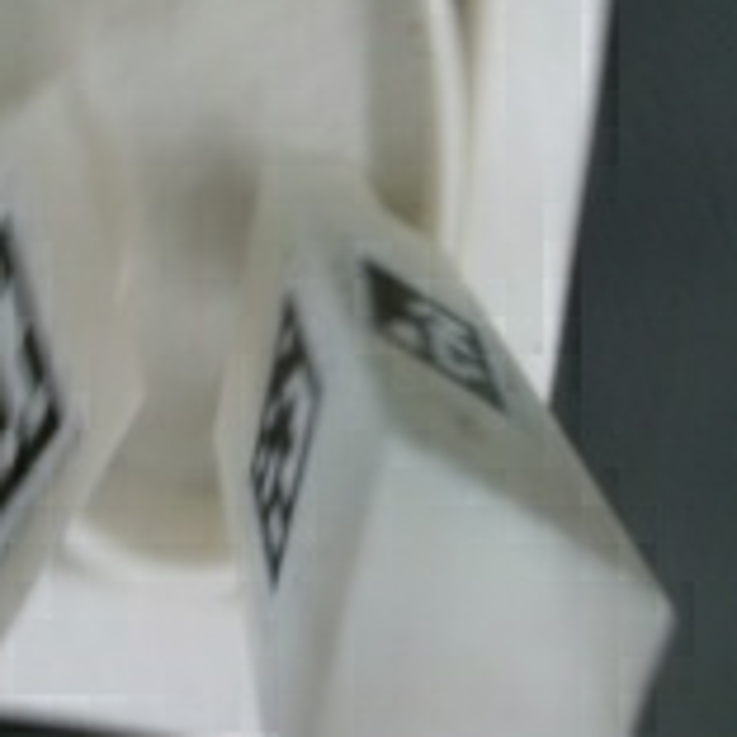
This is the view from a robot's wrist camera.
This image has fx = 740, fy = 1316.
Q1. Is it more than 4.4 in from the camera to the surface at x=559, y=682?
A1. Nope.

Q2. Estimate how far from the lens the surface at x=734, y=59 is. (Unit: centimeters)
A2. Approx. 16.6 cm.

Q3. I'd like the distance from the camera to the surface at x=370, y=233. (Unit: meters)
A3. Approx. 0.135 m.

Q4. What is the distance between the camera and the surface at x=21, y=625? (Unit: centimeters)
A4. Approx. 14.9 cm.

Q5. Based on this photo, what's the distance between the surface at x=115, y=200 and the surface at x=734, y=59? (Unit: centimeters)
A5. Approx. 13.5 cm.

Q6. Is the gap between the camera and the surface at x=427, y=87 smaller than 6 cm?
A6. Nope.

